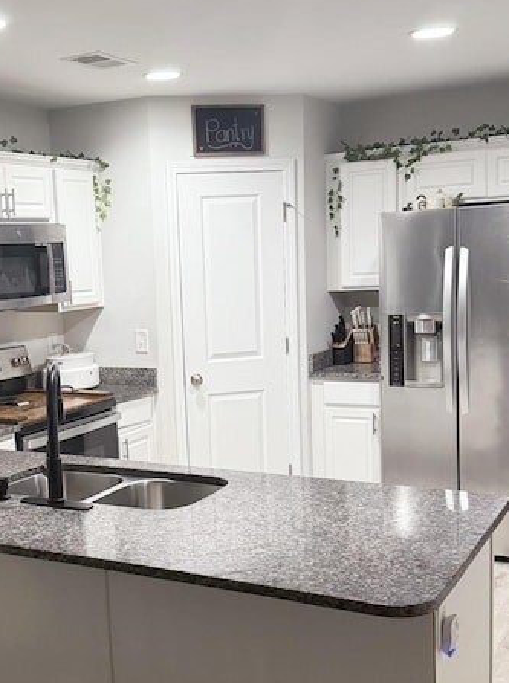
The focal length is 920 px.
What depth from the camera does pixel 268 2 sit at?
10.3ft

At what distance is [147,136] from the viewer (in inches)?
193

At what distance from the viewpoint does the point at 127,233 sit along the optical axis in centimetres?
500

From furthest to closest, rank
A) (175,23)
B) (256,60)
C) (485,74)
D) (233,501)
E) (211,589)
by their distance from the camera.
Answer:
(485,74) → (256,60) → (175,23) → (233,501) → (211,589)

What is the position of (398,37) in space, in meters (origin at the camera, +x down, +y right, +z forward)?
(-1.22, 0.57, 3.82)

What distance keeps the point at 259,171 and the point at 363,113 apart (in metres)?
0.91

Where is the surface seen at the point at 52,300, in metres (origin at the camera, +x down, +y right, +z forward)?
(-0.20, -0.99, 4.45)

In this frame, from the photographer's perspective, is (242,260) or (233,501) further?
(242,260)

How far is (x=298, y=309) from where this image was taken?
518 centimetres

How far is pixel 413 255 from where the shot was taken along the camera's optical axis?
463 cm

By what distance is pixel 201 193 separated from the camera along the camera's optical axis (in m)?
5.02

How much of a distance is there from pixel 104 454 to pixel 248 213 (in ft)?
5.22

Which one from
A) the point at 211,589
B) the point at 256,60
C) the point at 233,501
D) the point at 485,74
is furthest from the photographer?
the point at 485,74

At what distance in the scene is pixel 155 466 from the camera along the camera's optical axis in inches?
122

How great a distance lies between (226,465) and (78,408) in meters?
1.25

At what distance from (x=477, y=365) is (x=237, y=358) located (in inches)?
51.2

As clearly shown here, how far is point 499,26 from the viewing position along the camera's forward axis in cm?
373

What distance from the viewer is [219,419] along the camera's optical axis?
5113mm

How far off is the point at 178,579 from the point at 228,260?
3164 millimetres

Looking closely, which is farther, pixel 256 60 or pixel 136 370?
pixel 136 370

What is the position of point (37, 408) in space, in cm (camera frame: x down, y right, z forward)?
(32, -103, 429)

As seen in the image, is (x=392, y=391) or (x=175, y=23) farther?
(x=392, y=391)

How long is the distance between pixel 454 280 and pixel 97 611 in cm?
270
